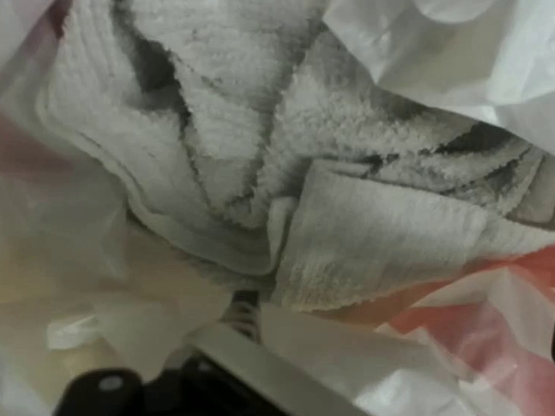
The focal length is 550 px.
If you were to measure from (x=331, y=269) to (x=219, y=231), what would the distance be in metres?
0.049

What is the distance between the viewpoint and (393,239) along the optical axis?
203 millimetres

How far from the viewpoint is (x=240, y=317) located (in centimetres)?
13.4

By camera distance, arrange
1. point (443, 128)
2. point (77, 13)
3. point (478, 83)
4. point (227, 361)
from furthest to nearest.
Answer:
point (443, 128), point (77, 13), point (478, 83), point (227, 361)

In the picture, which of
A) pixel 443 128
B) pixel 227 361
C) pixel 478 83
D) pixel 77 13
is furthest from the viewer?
pixel 443 128

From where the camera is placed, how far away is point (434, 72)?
0.142 metres

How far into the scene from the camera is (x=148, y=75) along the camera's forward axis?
0.185 m

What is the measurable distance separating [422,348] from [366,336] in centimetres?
1.9

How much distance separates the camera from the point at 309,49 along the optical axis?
0.609 ft

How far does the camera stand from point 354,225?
0.200 metres

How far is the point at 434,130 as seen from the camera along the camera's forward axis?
0.195 meters

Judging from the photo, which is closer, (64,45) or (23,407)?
(23,407)

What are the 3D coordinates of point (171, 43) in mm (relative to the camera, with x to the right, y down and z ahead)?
(-32, -50, 173)

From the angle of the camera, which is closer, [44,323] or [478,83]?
[478,83]

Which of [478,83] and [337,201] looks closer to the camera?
[478,83]

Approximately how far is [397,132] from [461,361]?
82 mm

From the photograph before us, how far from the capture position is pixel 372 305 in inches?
8.65

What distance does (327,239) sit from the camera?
0.669 ft

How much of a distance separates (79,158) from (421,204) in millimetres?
125

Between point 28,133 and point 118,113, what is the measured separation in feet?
0.137

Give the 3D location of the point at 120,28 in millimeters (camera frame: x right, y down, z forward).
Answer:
(-47, -54, 173)

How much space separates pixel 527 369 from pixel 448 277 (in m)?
0.043

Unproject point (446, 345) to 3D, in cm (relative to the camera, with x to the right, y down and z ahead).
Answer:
(5.8, 4.7, 18.3)
